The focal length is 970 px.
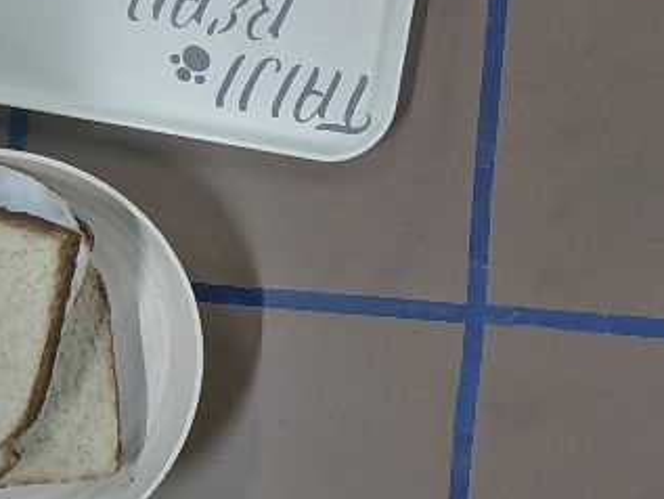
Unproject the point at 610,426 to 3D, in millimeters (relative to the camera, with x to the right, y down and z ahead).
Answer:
(145, 92, 500)

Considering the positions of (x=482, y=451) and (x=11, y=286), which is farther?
(x=482, y=451)

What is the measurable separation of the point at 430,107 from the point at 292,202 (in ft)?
0.286

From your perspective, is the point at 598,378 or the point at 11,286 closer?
the point at 11,286

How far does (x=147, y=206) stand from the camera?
0.516 meters

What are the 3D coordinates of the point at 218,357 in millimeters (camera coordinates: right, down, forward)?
(-59, 56, 518)

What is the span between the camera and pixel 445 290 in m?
0.503

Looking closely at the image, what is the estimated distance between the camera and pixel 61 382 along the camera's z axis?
48.4 cm

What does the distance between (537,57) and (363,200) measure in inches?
4.58

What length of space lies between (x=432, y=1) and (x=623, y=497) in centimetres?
27.6

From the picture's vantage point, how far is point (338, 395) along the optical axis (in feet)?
1.684

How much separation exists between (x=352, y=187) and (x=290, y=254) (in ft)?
0.158

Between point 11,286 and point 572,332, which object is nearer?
point 11,286

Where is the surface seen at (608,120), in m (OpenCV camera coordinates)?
(0.143, -0.066, 0.488)

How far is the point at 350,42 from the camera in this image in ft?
1.630

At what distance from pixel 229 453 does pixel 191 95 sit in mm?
189

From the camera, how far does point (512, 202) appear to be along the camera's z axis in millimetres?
496

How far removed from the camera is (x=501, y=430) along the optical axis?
1.659 feet

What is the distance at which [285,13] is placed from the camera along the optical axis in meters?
0.499

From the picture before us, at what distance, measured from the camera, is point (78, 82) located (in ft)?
1.682

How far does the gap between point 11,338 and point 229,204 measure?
124 mm
